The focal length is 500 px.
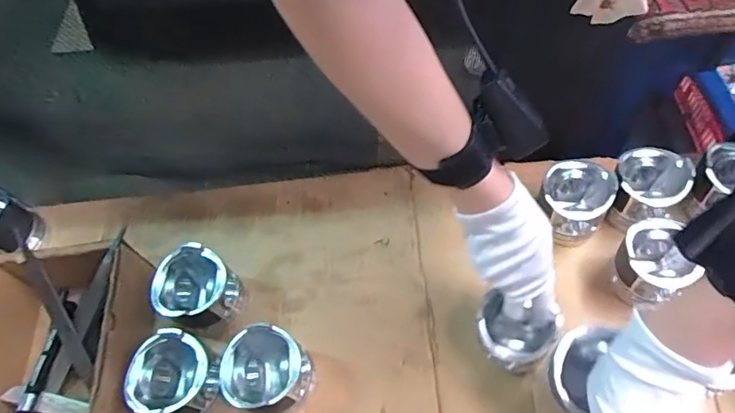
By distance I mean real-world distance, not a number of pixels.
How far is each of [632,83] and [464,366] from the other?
0.409 m

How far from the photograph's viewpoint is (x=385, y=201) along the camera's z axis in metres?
0.678

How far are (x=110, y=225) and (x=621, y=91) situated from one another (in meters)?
0.698

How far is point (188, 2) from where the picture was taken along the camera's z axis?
1.289m

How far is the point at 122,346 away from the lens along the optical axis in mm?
561

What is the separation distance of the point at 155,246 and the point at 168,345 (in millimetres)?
173

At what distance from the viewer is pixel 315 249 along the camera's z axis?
0.660 meters

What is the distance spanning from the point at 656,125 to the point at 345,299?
831 mm

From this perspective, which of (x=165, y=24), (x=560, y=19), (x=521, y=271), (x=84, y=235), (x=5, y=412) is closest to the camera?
(x=521, y=271)

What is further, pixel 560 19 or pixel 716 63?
pixel 716 63

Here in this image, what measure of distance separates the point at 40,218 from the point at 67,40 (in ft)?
2.811

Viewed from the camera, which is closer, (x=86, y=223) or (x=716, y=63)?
(x=716, y=63)

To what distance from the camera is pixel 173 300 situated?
58.6 cm

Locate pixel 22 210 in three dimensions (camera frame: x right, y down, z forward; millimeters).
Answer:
(-430, 7, 685)

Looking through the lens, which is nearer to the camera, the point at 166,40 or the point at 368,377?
the point at 368,377

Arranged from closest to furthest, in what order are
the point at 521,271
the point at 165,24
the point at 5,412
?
the point at 521,271 < the point at 5,412 < the point at 165,24

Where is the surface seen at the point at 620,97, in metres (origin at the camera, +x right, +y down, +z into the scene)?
(0.323, -0.139, 0.611)

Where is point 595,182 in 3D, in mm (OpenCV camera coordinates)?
(281, -30, 590)

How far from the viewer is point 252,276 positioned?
0.646 m

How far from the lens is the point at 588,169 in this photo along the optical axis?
0.588 m

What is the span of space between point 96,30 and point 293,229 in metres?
0.852

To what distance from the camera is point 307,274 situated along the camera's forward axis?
2.110 ft

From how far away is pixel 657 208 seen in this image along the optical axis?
559 millimetres
